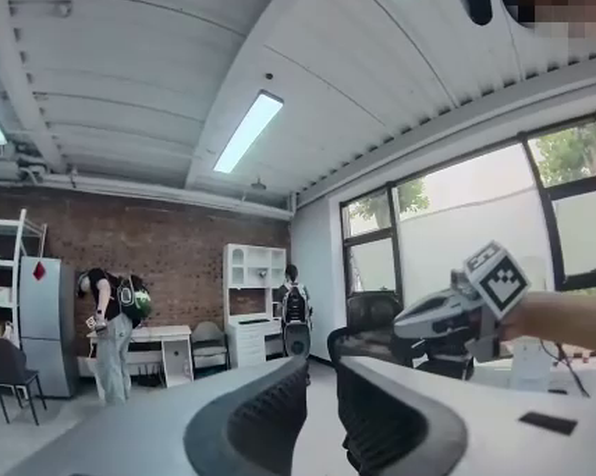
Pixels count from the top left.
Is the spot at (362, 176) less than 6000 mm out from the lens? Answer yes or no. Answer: yes
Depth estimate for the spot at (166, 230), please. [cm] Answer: 289.2 cm or so.
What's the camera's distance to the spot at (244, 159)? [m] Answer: The camera is 2.732 m from the spot at (244, 159).
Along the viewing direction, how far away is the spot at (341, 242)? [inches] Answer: About 130.9 in.
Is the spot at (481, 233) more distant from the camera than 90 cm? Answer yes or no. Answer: yes
